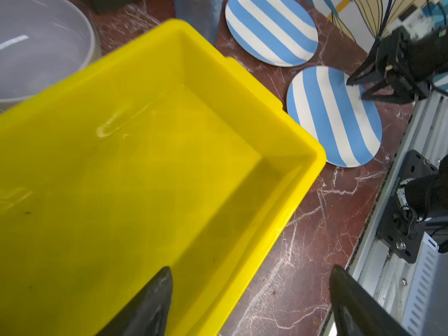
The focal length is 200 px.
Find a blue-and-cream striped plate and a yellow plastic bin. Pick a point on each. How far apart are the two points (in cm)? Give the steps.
Blue-and-cream striped plate: at (271, 25), depth ~ 41.9 cm
Yellow plastic bin: at (155, 165), depth ~ 26.9 cm
Difference across the image ~ 32.5 cm
Depth difference = 41.9 - 26.9 = 15.0 cm
Distance = sqrt(difference across the image**2 + depth difference**2) = sqrt(32.5**2 + 15.0**2) = 35.8 cm
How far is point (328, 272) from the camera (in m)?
0.288
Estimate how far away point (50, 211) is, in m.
0.224
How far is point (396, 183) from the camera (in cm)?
36.5
